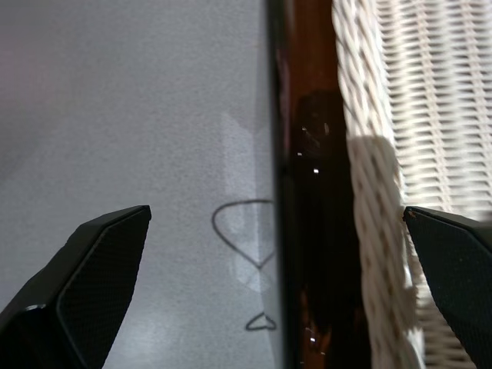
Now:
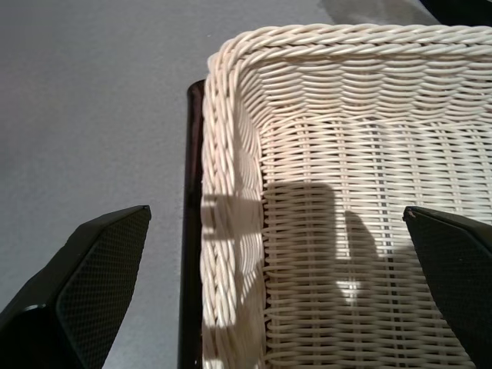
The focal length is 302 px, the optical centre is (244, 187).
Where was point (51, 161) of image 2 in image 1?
[92, 115]
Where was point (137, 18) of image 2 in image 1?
out of view
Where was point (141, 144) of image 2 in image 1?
[183, 91]
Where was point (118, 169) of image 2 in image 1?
[161, 118]
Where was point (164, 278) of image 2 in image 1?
[215, 225]
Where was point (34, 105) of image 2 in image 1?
[72, 61]
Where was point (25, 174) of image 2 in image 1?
[69, 129]
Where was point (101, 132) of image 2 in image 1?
[141, 82]
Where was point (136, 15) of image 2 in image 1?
out of view
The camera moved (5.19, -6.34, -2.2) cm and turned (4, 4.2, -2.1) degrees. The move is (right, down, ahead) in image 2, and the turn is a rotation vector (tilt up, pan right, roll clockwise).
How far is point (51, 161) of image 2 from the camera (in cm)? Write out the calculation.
Same point in image 1: (92, 115)
Lens distortion: small
Corrected for the turn = (92, 115) rotated by (-4, -4.2, 2.1) degrees = (68, 128)
Disparity in y = 128 − 161 = -33 px
Pixels from centre = 128 − 187 = -59 px
Depth = (focal length × move down − pixels from centre × move ahead) ÷ disparity = (302 × (-6.34) − (-59) × (-2.2)) ÷ (-33) = (-1914.68 − 129.8) ÷ (-33) = -2044.48 ÷ (-33) = 62.0 cm
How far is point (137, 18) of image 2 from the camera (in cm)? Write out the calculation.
Same point in image 1: out of view, so can't triangulate
Depth by eye ≈ 66.6 cm
